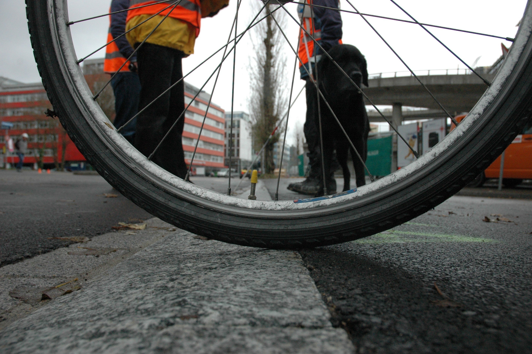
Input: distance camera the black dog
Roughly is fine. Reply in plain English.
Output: 6 ft from the camera.
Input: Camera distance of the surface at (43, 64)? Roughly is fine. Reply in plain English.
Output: The depth is 4 ft.
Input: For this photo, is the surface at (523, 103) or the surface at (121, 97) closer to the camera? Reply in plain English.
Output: the surface at (523, 103)
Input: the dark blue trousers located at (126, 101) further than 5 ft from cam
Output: yes
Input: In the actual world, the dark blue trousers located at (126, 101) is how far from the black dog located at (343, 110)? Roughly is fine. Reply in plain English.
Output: Roughly 5 ft in a straight line.
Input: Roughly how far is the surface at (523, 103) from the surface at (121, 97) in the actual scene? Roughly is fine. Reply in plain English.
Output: It's about 7 ft.
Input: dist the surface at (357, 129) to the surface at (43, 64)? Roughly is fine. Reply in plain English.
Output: approx 4 ft
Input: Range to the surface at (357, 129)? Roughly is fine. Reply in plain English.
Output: The camera is 6 ft from the surface at (357, 129).
